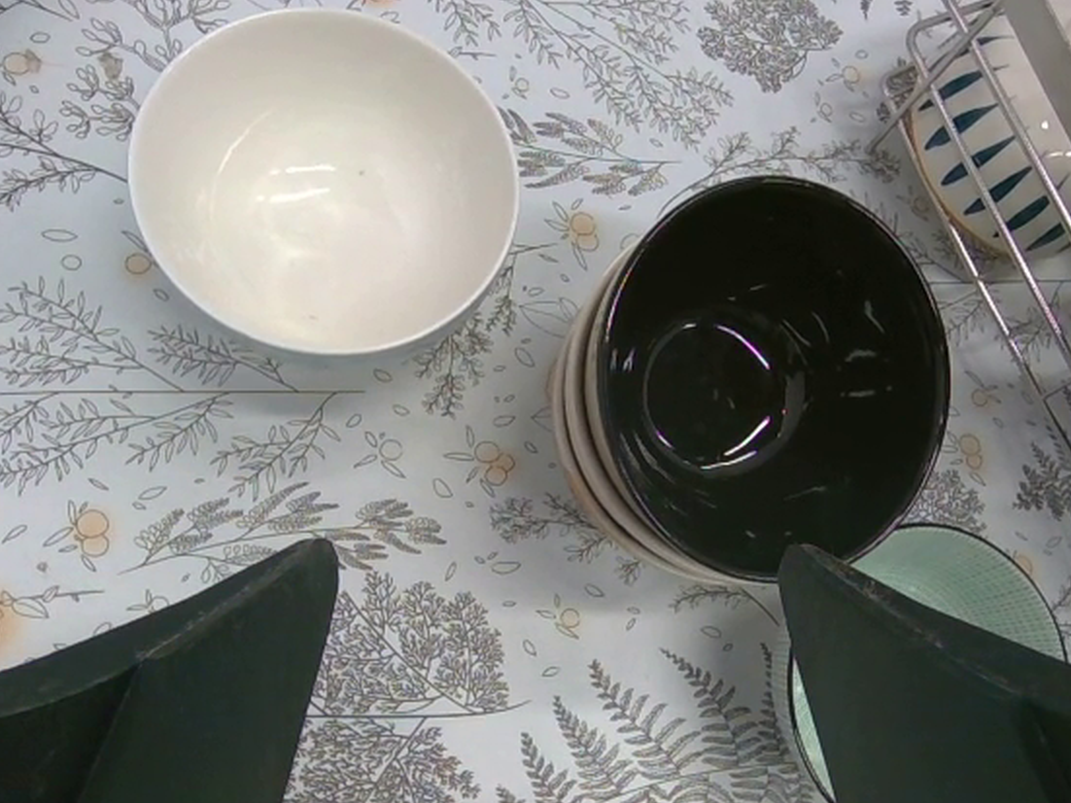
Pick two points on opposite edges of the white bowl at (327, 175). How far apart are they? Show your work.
Actual span ≈ 11.6 cm
Edges: (131, 182), (518, 182)
Span in the image = 518 - 131 = 387 px
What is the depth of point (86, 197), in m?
0.281
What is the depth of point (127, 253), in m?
0.281
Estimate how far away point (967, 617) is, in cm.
29.8
